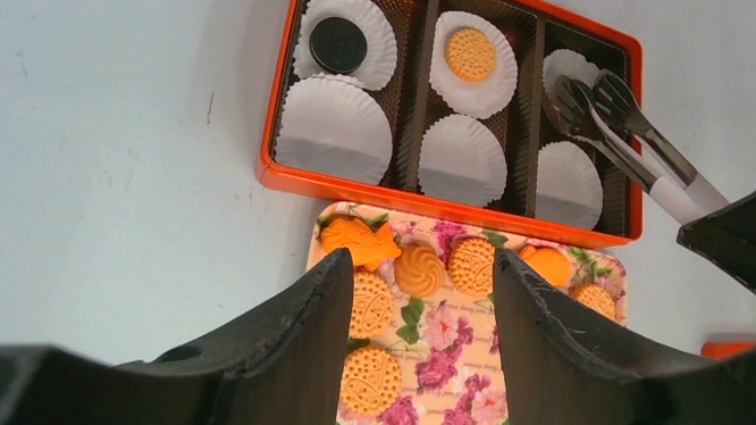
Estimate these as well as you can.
Looking at the front of a transparency of this image, is the black cookie seen at (338, 43) on the right or left of the orange cookie seen at (471, 53)? left
Suppose a detector swapped the horizontal pixel positions of the orange cookie seen at (471, 53) and the black cookie seen at (338, 43), with x growing rightward. Would the x-value it gives the orange cookie seen at (471, 53) be too small or too large? too small
